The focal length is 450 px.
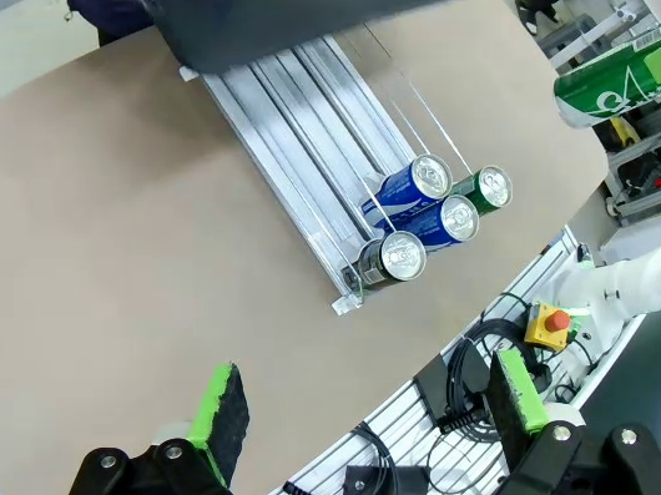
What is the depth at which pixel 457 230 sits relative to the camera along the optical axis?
0.472m

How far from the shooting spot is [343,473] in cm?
65.9

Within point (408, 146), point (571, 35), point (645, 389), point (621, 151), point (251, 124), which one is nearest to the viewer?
point (251, 124)

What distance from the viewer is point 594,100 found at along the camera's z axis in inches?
12.16

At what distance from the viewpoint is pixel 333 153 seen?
0.594 meters

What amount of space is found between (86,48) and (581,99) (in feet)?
5.379

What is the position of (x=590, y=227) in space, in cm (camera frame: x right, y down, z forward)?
(138.7, -10.4, 214.1)

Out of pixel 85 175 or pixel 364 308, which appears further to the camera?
pixel 364 308

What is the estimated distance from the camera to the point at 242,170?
1.807ft

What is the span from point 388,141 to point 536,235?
12.06 inches

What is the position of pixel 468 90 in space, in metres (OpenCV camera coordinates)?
(0.237, -0.270, 0.723)

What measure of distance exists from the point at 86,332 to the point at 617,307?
862 millimetres

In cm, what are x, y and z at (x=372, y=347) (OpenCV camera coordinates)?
(5.3, 12.7, 56.4)

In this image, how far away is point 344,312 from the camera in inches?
21.82

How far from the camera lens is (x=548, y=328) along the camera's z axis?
0.769 m

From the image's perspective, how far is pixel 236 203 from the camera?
1.770 ft

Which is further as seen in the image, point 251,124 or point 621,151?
point 621,151

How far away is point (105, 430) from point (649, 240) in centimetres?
226.4

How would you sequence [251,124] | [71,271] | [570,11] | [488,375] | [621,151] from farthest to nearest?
[570,11]
[621,151]
[488,375]
[251,124]
[71,271]

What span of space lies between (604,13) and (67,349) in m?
3.876

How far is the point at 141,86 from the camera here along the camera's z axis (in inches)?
20.64

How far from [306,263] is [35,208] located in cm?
33.8

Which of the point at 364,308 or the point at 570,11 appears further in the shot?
the point at 570,11
